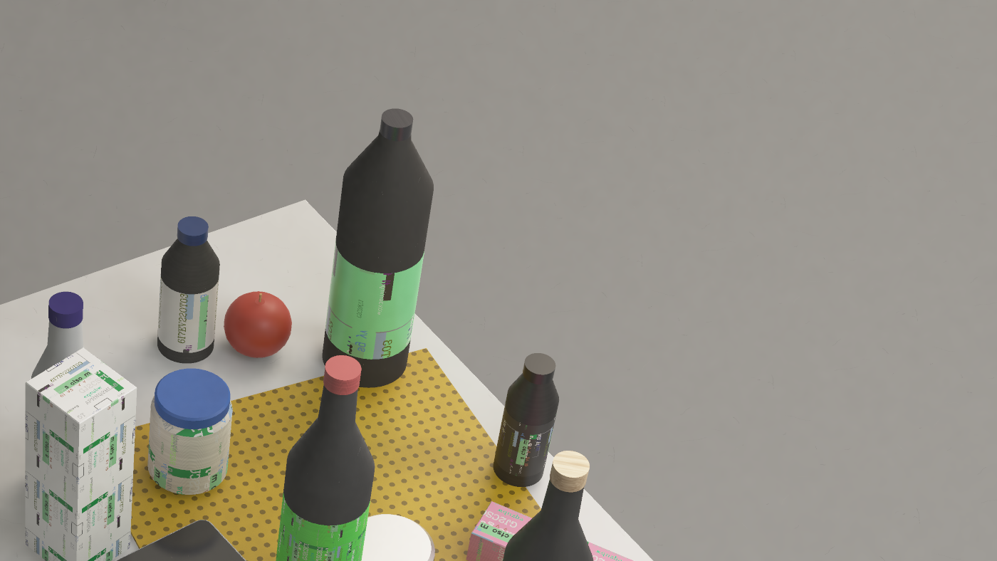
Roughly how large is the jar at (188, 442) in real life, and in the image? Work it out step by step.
Actual span ≈ 12.0 cm
Edge pixels: (184, 494), (194, 368)
Span in pixels = √((194 - 184)² + (494 - 368)²) = 126 px
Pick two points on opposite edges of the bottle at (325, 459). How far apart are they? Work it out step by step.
Actual span ≈ 7.4 cm
Edge pixels: (288, 455), (374, 465)
Span in pixels = √((374 - 288)² + (465 - 455)²) = 87 px
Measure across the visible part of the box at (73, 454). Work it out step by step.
Actual span ≈ 9.4 cm
Edge pixels: (25, 454), (133, 454)
Span in pixels = 133 - 25 = 108 px
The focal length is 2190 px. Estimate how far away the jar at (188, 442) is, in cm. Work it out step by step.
Distance from the camera = focal length · actual span / span in pixels = 2190 · 12.0 / 126 = 208.6 cm
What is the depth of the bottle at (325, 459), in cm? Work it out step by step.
Distance from the camera = focal length · actual span / span in pixels = 2190 · 7.4 / 87 = 186.3 cm
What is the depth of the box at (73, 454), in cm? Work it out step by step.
Distance from the camera = focal length · actual span / span in pixels = 2190 · 9.4 / 108 = 190.6 cm
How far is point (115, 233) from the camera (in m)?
3.582
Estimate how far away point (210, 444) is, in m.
2.041
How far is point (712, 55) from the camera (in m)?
4.216
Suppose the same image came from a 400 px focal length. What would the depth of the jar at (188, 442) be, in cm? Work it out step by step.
Distance from the camera = focal length · actual span / span in pixels = 400 · 12.0 / 126 = 38.1 cm
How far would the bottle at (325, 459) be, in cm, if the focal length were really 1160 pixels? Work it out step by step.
Distance from the camera = focal length · actual span / span in pixels = 1160 · 7.4 / 87 = 98.7 cm
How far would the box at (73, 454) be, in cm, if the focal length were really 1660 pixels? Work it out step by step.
Distance from the camera = focal length · actual span / span in pixels = 1660 · 9.4 / 108 = 144.5 cm
